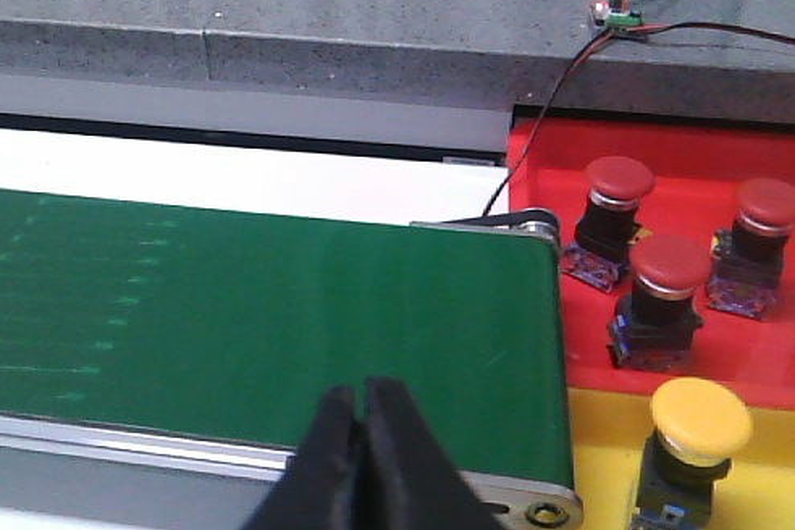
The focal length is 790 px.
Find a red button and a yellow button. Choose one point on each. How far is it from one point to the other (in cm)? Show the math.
Red button: at (621, 178), depth ≈ 44.5 cm
Yellow button: at (703, 420), depth ≈ 31.2 cm
Difference across the image ≈ 10.4 cm
Depth difference = 44.5 - 31.2 = 13.3 cm
Distance = √(difference across the image² + depth difference²) = √(10.4² + 13.3²) = 16.9 cm
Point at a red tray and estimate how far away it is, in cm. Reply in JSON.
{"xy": [700, 165], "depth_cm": 56.8}
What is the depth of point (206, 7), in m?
0.58
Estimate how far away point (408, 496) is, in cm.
8.2
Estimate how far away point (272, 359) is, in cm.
34.9
